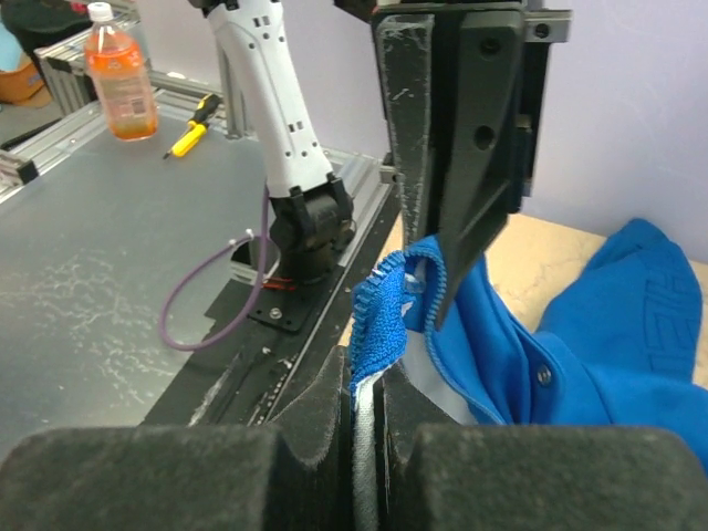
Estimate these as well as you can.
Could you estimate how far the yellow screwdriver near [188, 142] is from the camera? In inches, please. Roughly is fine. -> 37 in
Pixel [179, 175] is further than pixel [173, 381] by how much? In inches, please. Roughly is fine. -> 13 in
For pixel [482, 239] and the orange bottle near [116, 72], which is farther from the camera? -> the orange bottle near [116, 72]
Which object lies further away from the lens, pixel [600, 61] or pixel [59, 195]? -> pixel [59, 195]
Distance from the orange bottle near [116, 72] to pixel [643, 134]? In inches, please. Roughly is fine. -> 34 in
